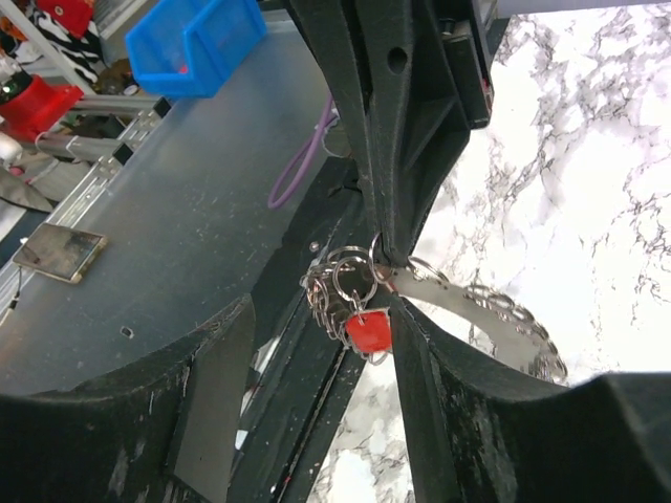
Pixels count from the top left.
- the red key at 367,331 L/R of the fingertips: right
- the red key at 367,331 depth along approach from the gripper tips: 2.0 cm
